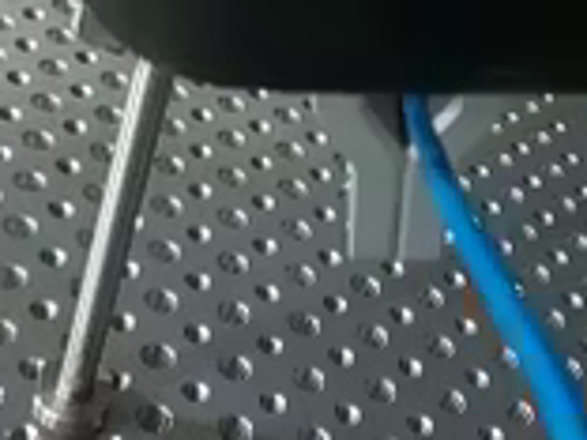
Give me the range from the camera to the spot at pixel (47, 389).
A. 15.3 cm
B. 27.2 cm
B

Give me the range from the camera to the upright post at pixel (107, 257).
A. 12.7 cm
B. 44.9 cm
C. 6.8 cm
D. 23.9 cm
D

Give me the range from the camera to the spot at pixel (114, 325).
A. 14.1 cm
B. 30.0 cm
B

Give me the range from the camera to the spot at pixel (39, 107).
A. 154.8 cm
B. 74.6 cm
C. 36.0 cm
C

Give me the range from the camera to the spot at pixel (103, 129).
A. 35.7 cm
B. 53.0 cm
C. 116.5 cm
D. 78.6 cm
A

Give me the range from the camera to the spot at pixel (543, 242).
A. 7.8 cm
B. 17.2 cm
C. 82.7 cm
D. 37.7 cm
D

